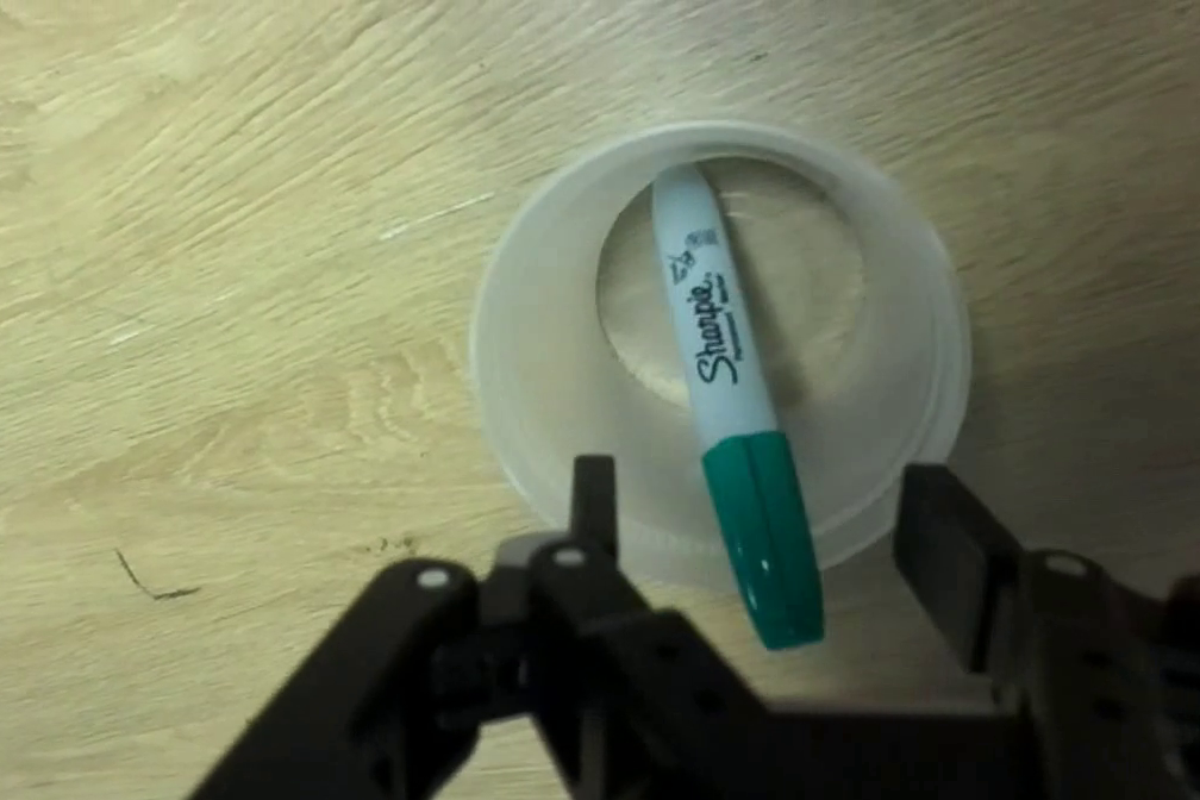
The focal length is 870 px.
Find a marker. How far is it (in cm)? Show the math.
Pixel: (743, 442)
Edges: (693, 417), (770, 397)
Size in pixels = √((770 − 693)² + (417 − 397)²) = 80 px
True size ≈ 2.0 cm
Depth = focal length × true size ÷ size in pixels = 870 × 2.0 ÷ 80 = 21.8 cm
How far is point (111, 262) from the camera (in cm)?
31.8
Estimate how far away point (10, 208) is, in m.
0.319
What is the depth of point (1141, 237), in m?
0.243
